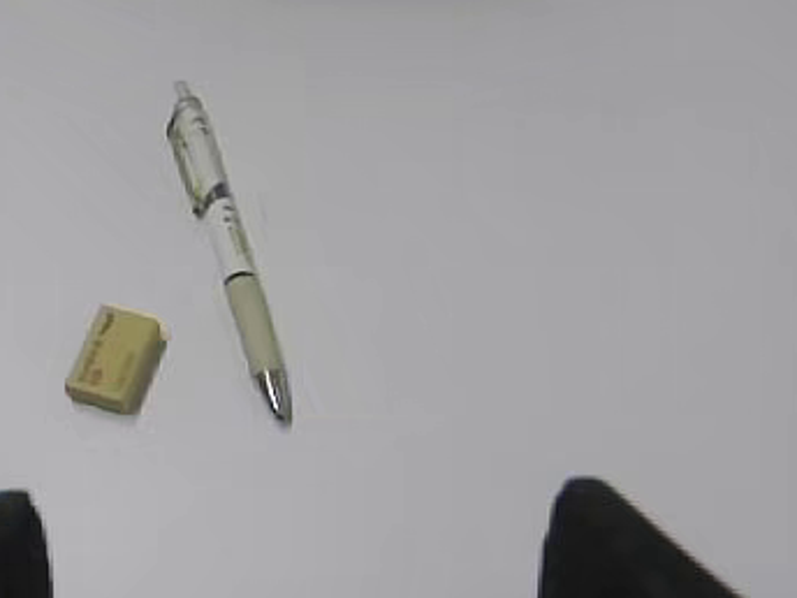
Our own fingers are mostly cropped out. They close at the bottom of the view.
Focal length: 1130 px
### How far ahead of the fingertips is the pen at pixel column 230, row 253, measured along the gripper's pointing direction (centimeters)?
It's 27.2 cm.

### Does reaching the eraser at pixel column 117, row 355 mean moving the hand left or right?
It's left for the eraser at pixel column 117, row 355.

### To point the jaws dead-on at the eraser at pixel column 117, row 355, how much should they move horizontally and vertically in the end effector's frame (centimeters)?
It's 5.5 cm to the left and 8.6 cm down.

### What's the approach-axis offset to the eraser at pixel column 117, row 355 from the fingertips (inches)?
About 9.3 in.

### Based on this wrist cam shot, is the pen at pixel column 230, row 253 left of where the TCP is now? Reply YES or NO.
YES

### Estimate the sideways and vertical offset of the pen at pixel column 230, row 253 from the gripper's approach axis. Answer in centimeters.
The alignment correction needed for the pen at pixel column 230, row 253 in gripper coordinates is 1.9 cm to the left and 6.4 cm down.

